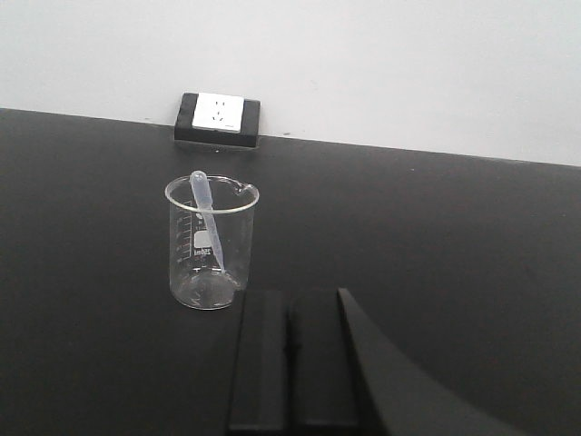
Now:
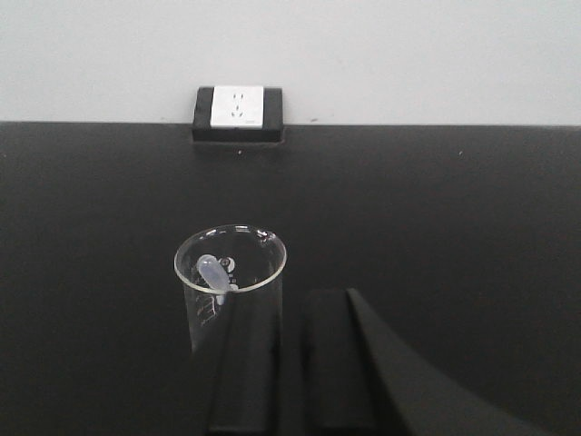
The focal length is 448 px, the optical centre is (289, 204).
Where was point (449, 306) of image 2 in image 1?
[391, 271]
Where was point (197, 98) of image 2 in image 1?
[181, 102]
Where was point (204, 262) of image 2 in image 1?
[196, 176]
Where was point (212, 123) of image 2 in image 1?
[194, 124]
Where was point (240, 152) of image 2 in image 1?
[217, 151]
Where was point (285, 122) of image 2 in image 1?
[260, 133]
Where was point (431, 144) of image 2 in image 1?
[388, 161]
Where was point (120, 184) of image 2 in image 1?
[104, 164]
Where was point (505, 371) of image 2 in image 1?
[432, 315]
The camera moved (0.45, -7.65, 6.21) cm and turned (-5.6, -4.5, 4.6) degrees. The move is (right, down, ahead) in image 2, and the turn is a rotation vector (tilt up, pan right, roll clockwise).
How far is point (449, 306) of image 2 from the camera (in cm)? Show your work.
Same point in image 1: (391, 271)
Lens distortion: small
With the camera's turn undone = (391, 271) rotated by (5.6, 4.5, -4.6) degrees = (431, 218)
Disparity in y = 218 − 306 = -88 px
Pixels from centre = 218 − 204 = 14 px
Depth = (focal length × move down − pixels from centre × move ahead) / disparity = (448 × (-7.65) − 14 × 6.21) / (-88) = (-3427.2 − 86.94) / (-88) = -3514.14 / (-88) = 39.9 cm
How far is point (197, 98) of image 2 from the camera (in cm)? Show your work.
Same point in image 1: (181, 102)
Lens distortion: small
With the camera's turn undone = (181, 102) rotated by (5.6, 4.5, -4.6) degrees = (206, 65)
Disparity in y = 65 − 98 = -33 px
Pixels from centre = 65 − 204 = -139 px
Depth = (focal length × move down − pixels from centre × move ahead) / disparity = (448 × (-7.65) − (-139) × 6.21) / (-33) = (-3427.2 − (-863.19)) / (-33) = -2564.01 / (-33) = 77.7 cm
